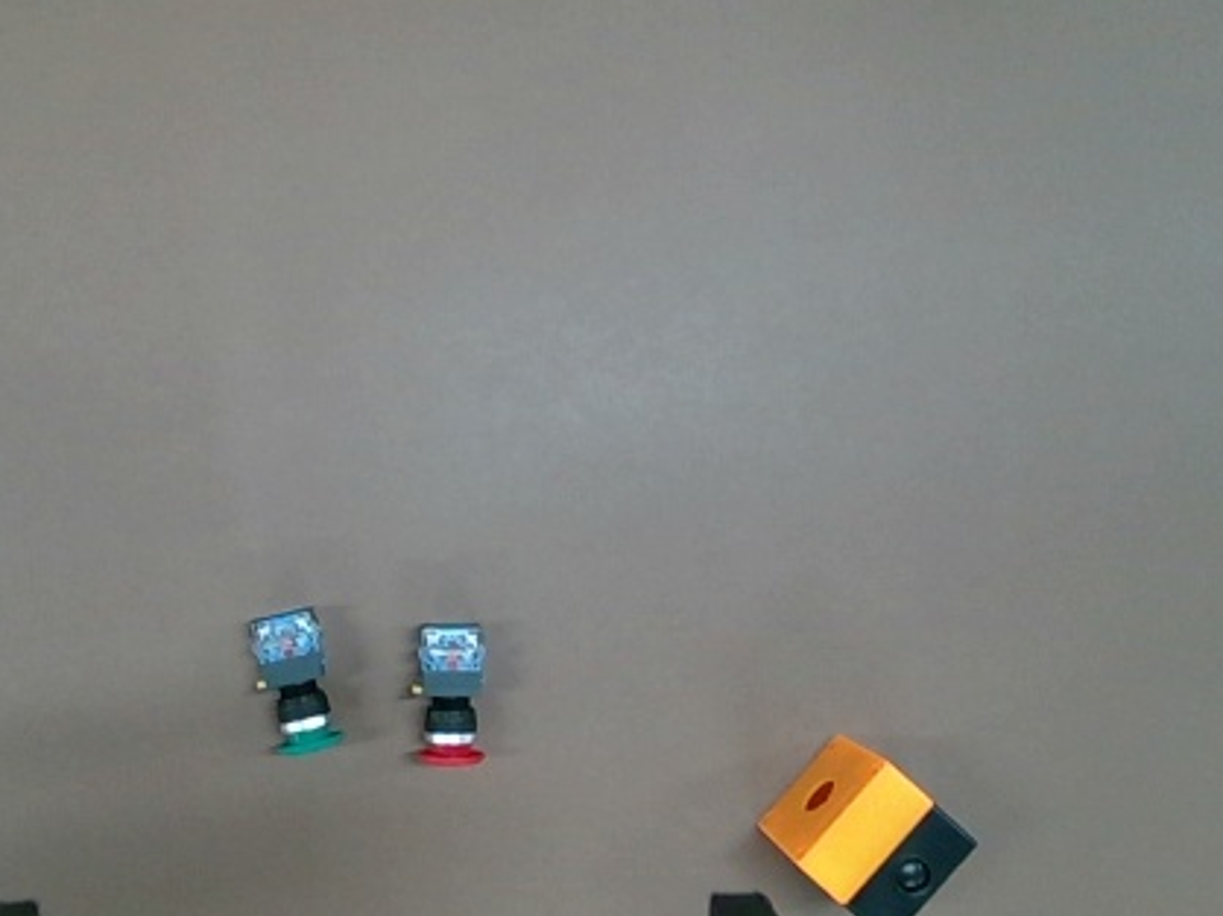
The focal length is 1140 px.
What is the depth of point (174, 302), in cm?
64.8
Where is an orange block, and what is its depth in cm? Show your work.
Pixel: (849, 809)
Opposite edges: (799, 868), (890, 765)
Apparent span = √((890 - 799)² + (868 - 765)²) = 137 px
Real span ≈ 7.1 cm
Depth = focal length · real span / apparent span = 1140 · 7.1 / 137 = 59.1 cm
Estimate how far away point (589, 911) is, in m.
0.654
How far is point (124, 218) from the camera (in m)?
0.647
